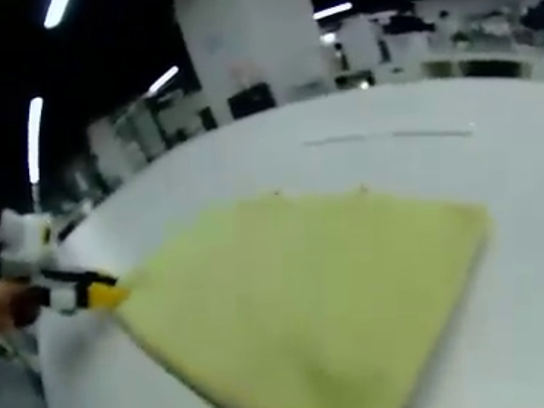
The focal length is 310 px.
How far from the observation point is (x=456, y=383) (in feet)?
0.328

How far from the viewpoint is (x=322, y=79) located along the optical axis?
2.561m

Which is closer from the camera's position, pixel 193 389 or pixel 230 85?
pixel 193 389

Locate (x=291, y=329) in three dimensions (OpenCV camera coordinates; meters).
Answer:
(0.009, 0.068, 0.157)

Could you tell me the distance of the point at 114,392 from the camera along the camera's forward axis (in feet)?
0.663

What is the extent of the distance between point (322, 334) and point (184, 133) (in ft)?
19.771

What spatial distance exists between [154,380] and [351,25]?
258.8 cm

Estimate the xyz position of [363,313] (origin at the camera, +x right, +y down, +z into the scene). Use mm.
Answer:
(46, 56, 145)

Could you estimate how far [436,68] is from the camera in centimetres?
211.5

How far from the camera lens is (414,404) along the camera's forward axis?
0.100 meters

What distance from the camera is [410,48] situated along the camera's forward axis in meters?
2.024

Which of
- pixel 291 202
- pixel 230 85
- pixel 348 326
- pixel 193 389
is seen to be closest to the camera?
pixel 348 326

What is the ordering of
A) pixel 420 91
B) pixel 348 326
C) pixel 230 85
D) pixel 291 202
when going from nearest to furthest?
pixel 348 326
pixel 291 202
pixel 420 91
pixel 230 85

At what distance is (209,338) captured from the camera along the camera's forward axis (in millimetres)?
186

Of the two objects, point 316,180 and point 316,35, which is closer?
point 316,180

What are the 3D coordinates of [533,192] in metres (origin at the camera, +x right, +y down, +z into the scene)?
(0.216, -0.026, 0.195)

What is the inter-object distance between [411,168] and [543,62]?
2.090 metres

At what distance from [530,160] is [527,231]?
0.146 metres

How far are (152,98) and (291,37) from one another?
3.737 m

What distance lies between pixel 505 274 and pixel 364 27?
2.494 meters

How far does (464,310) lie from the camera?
132 millimetres

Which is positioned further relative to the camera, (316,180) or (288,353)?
(316,180)

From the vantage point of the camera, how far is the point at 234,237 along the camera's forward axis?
0.315 m
